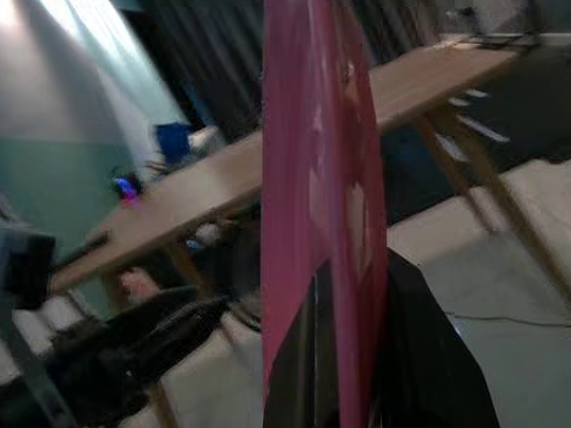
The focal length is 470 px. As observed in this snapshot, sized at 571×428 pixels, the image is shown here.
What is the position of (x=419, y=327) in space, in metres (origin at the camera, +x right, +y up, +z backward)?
(0.022, -0.018, -0.075)

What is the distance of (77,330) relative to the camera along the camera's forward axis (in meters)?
0.289

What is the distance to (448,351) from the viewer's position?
0.073m

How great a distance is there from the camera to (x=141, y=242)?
36.98 inches

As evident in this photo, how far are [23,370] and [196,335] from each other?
3.80 inches

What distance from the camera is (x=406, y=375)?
0.069 metres

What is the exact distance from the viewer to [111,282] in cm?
98.1

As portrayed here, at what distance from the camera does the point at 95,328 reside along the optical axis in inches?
11.40

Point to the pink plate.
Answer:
(314,197)

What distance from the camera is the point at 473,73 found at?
0.873 metres

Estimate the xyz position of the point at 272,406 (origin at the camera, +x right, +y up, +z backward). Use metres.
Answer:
(-0.002, -0.029, -0.072)

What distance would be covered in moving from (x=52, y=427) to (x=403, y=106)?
0.797 metres

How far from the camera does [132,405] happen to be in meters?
0.279
